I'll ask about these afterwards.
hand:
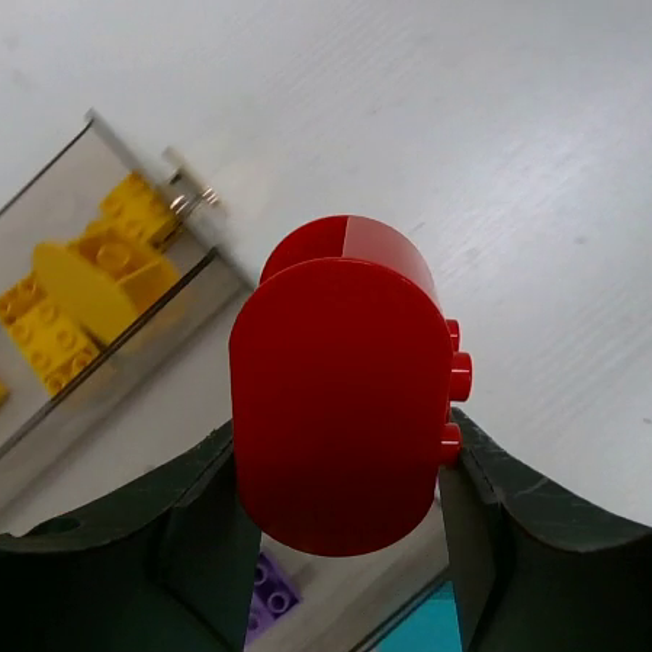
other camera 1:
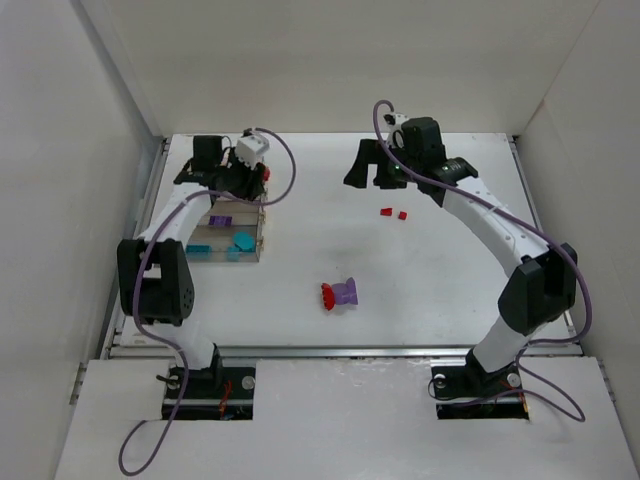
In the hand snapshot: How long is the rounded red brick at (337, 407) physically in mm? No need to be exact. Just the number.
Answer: 68
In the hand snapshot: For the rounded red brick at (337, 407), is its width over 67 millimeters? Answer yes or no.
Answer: No.
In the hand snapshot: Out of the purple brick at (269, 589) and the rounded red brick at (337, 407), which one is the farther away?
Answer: purple brick
